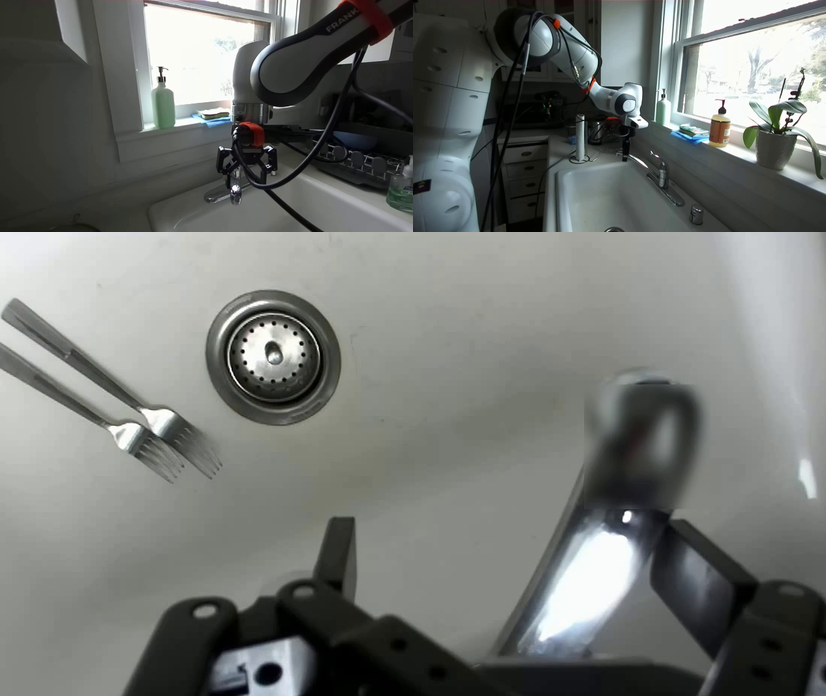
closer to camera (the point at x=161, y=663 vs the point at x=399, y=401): The point at x=161, y=663.
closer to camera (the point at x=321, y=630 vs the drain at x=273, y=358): The point at x=321, y=630.
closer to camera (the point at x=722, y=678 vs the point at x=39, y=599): The point at x=722, y=678.
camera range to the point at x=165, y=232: 438mm.
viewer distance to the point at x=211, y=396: 475mm.
